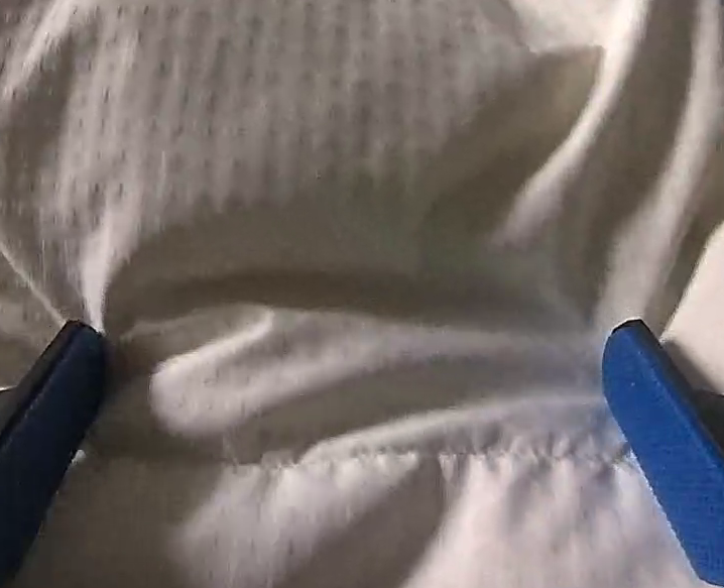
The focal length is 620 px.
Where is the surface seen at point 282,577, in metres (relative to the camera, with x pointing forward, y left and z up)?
(0.095, 0.013, -0.048)

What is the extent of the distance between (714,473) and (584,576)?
1.25 inches

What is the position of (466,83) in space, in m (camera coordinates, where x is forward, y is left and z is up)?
(0.121, -0.022, 0.043)

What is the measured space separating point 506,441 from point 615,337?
0.090 feet

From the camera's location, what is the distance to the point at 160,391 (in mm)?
106

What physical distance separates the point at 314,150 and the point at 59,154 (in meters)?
0.052

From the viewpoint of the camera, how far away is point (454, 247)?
0.393 ft

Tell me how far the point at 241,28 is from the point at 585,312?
9.2cm

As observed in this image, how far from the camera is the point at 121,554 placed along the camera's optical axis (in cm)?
9.4

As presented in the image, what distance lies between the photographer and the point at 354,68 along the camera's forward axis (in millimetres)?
119

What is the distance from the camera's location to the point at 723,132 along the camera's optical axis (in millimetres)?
117

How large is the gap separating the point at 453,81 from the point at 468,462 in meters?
0.075

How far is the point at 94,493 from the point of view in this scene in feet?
0.327

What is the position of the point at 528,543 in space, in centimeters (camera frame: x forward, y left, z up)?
(9.8, -2.8, -4.4)

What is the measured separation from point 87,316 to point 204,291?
0.025 meters

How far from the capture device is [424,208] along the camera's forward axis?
0.390ft

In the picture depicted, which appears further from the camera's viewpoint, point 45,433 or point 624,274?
point 624,274

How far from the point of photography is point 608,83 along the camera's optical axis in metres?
0.122

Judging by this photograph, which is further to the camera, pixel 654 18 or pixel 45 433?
pixel 654 18

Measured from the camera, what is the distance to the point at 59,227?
11.3 centimetres
